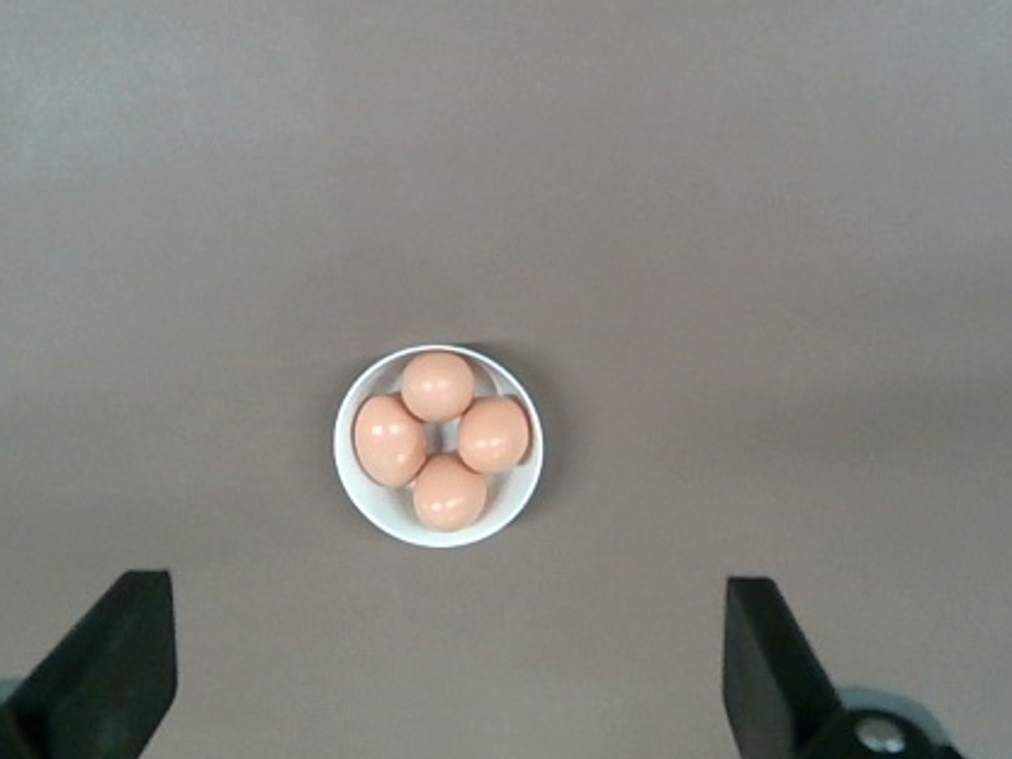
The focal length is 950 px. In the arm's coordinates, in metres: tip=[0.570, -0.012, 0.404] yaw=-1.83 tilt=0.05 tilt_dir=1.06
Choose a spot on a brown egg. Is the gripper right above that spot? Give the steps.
Brown egg: pixel (392, 439)
Where the gripper would land: (524, 283)
Error right in the picture ≈ -0.074 m
Error up in the picture ≈ -0.083 m
Picture right, in the arm's axes = (cos(yaw), sin(yaw)) = (cos(-1.83), sin(-1.83)) = (-0.256, -0.967)
Picture up, in the arm's axes = (-sin(yaw), cos(yaw)) = (0.967, -0.256)
Move = error right × picture right + error up × picture up = -0.074 × (-0.256, -0.967) + (-0.083) × (0.967, -0.256) = (-0.061, 0.093) m
New position = tip + move = (0.570, -0.012) + (-0.061, 0.093) = (0.509, 0.081) m
Distance to move = √((-0.061)² + 0.093²) = 0.111 m
Lined up (within 0.02 m)? 0.111 ≥ 0.02, so no
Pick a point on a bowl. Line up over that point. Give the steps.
Bowl: pixel (385, 507)
Where the gripper would land: (524, 283)
Error right in the picture ≈ -0.080 m
Error up in the picture ≈ -0.126 m
Picture right, in the arm's axes = (cos(yaw), sin(yaw)) = (cos(-1.83), sin(-1.83)) = (-0.256, -0.967)
Picture up, in the arm's axes = (-sin(yaw), cos(yaw)) = (0.967, -0.256)
Move = error right × picture right + error up × picture up = -0.080 × (-0.256, -0.967) + (-0.126) × (0.967, -0.256) = (-0.101, 0.110) m
New position = tip + move = (0.570, -0.012) + (-0.101, 0.110) = (0.469, 0.098) m
Distance to move = √((-0.101)² + 0.110²) = 0.149 m
Lined up to begin with (within 0.02 m)? 0.149 ≥ 0.02, so no
